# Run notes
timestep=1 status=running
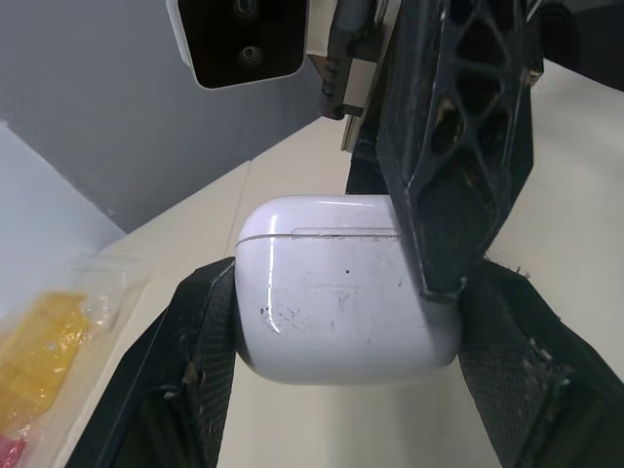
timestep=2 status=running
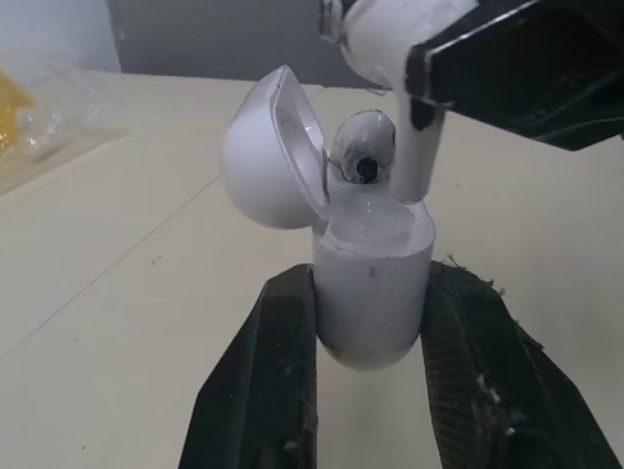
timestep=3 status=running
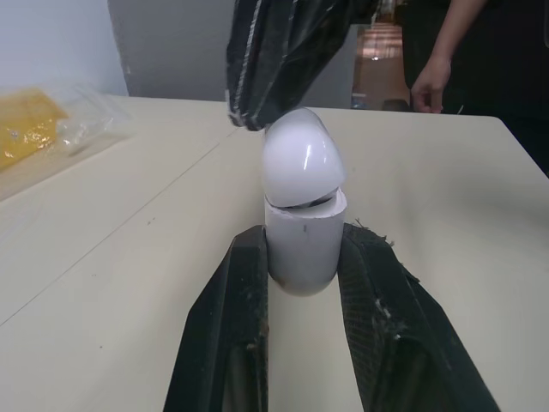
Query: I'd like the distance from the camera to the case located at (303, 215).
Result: Approximately 7.5 cm.
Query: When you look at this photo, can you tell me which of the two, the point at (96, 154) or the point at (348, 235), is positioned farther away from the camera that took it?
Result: Farther: the point at (96, 154)
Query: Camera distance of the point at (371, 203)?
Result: That's 31.2 cm.
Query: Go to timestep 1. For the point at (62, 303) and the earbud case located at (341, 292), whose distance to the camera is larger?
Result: The point at (62, 303) lies farther out.
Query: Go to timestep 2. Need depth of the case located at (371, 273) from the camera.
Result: Roughly 7.7 cm from the viewpoint.
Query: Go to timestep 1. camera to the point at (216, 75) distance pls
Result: The camera is 12.3 cm from the point at (216, 75).
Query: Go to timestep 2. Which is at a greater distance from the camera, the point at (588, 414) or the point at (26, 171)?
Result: I think the point at (26, 171).
